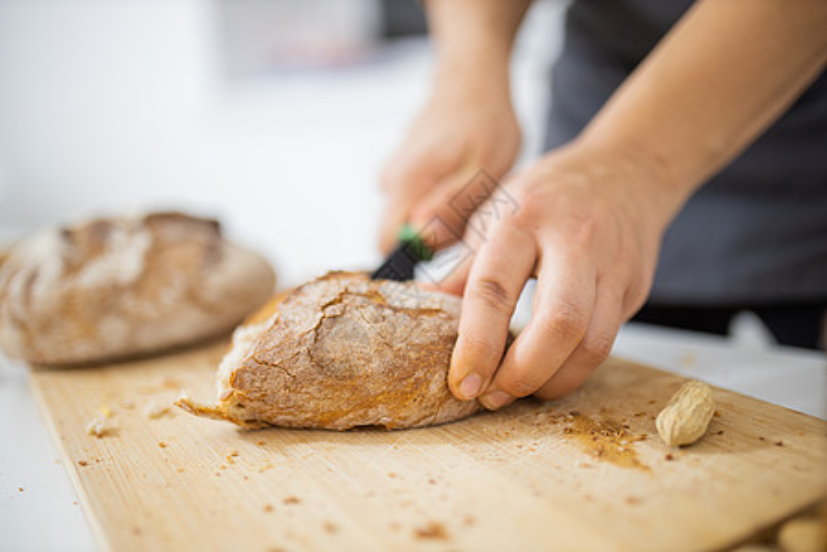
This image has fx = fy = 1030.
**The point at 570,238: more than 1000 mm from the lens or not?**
nope

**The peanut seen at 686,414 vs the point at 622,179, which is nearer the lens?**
peanut seen at 686,414

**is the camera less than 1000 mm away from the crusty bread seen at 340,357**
yep

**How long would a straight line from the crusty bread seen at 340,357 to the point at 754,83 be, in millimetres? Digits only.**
296

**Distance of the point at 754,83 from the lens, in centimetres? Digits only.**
61.8

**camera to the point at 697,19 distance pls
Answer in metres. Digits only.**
0.627

